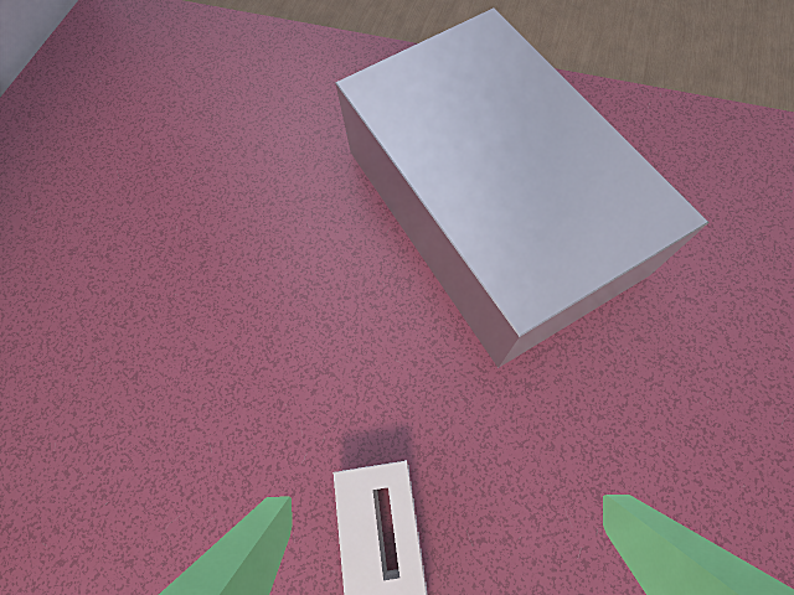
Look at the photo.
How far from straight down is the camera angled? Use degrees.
22 deg
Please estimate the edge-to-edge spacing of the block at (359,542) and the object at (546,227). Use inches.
4 inches
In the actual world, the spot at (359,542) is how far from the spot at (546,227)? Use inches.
9 inches
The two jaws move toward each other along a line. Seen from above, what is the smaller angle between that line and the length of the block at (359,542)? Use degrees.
82 deg
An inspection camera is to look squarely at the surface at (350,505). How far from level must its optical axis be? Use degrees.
90 deg
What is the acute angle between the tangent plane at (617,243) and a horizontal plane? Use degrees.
0 deg
